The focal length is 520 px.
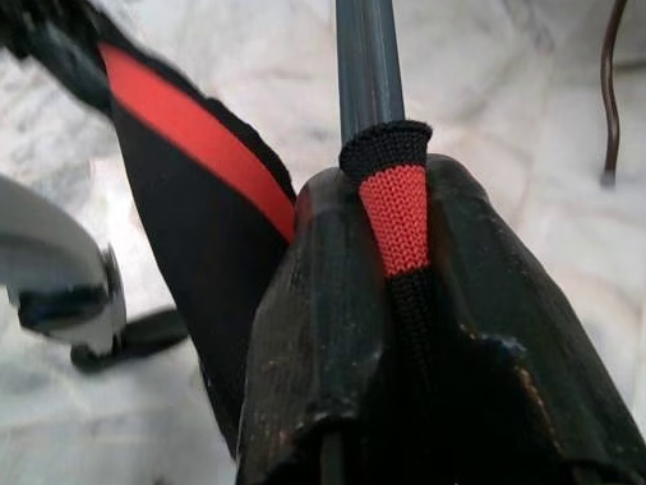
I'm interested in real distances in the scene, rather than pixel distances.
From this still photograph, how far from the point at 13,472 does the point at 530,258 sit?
883 millimetres

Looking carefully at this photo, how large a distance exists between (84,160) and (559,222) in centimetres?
85.9

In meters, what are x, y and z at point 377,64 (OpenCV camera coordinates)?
(0.009, -0.030, 0.084)

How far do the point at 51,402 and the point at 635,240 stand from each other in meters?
0.977

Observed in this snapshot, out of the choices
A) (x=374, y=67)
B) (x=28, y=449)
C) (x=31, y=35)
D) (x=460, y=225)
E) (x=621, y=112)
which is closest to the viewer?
(x=460, y=225)

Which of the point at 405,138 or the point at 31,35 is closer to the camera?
the point at 405,138

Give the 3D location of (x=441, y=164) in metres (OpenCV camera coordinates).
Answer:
(0.018, -0.012, 0.076)

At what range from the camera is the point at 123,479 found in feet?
2.398

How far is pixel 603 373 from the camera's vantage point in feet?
0.211

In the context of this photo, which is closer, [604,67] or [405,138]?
[405,138]

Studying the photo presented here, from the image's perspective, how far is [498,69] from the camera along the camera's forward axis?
1000 mm

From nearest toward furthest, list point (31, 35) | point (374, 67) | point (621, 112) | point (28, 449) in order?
1. point (374, 67)
2. point (31, 35)
3. point (28, 449)
4. point (621, 112)

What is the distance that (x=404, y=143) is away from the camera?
0.072 metres

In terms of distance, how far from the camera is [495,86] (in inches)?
38.75

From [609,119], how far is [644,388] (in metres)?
0.446

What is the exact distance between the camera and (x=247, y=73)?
3.313 ft

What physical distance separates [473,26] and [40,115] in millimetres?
888

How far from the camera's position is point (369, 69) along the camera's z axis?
84 mm

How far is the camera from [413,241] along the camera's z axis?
0.066 metres

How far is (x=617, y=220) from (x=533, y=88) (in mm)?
301

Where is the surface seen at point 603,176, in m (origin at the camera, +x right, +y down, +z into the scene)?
(0.510, -0.119, 0.909)

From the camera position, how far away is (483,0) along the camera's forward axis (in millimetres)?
1076

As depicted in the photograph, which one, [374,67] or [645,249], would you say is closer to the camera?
[374,67]
